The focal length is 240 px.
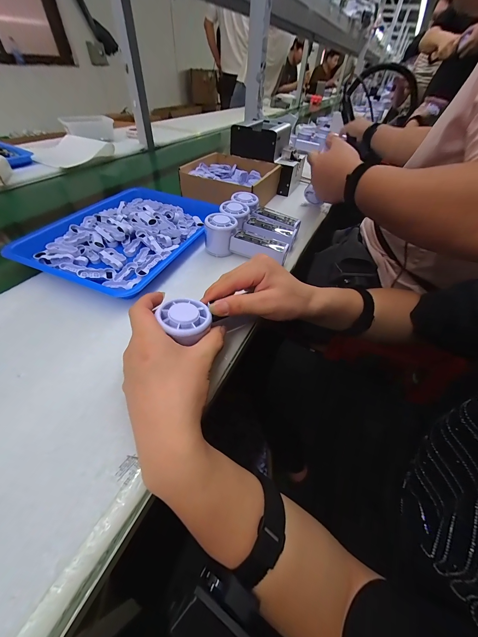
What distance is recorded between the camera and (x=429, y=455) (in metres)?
0.279

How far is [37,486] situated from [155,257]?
300 mm

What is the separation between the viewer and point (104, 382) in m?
0.259

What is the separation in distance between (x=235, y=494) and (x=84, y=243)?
45.6 cm

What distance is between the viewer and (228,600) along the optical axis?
166 millimetres

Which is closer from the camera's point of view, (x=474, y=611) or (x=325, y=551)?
(x=474, y=611)

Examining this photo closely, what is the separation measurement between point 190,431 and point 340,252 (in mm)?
572

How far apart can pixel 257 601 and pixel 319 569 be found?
62 mm

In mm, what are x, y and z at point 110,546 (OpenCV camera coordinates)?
(-95, 169, 176)

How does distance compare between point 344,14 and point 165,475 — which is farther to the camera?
point 344,14

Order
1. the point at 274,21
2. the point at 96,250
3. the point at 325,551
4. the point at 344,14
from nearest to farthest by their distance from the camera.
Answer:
the point at 325,551 < the point at 96,250 < the point at 344,14 < the point at 274,21

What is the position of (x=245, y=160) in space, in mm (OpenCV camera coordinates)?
(18, -430, 648)

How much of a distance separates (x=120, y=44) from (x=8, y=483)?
3.941 ft

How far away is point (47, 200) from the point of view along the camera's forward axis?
70.0 centimetres

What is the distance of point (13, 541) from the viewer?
17.0 centimetres

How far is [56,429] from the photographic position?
225 millimetres

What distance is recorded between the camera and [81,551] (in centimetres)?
16.9

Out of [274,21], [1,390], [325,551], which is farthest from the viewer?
[274,21]

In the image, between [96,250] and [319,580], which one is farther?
[96,250]

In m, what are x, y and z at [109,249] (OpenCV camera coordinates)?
(-0.228, -0.122, 0.419)

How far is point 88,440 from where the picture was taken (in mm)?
217

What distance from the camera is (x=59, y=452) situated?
0.210 meters

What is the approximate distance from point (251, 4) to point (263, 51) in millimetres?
96
